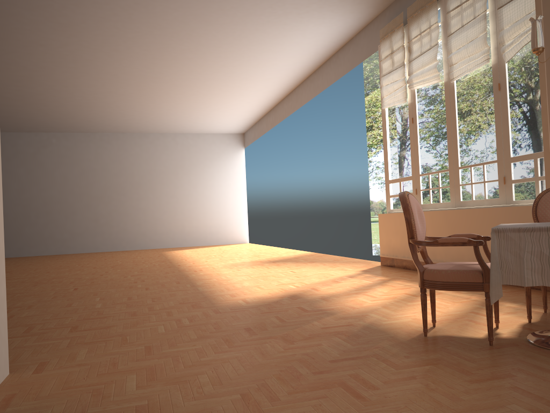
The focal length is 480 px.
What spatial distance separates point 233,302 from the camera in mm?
4624

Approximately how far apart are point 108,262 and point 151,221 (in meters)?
5.66

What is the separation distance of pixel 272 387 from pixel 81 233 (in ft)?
49.2

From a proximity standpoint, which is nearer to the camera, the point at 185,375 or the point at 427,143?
the point at 185,375

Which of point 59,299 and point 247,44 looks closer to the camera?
point 59,299

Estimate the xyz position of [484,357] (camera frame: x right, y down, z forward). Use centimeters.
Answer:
(111, 77, 252)

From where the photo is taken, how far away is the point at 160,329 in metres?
3.57

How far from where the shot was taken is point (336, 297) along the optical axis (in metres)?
4.65

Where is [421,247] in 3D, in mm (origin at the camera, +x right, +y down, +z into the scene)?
(992, 238, 3215)

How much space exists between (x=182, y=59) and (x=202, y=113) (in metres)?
4.57

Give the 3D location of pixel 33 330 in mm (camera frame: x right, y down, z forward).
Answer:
(-1909, 931, 3757)

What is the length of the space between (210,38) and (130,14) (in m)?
1.53

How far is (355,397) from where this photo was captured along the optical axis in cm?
205

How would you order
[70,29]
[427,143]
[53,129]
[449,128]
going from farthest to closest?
[53,129] > [70,29] > [427,143] > [449,128]

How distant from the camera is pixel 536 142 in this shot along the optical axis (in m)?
4.65

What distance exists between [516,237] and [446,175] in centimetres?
367

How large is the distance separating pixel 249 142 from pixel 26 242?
26.2 ft

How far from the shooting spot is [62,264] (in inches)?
434

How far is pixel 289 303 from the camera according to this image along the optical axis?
14.6ft

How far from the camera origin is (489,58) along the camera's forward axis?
5.14 m

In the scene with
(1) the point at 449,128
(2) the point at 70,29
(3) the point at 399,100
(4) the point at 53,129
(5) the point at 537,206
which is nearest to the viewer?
(5) the point at 537,206

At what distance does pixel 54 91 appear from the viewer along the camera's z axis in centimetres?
1105

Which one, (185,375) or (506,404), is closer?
(506,404)
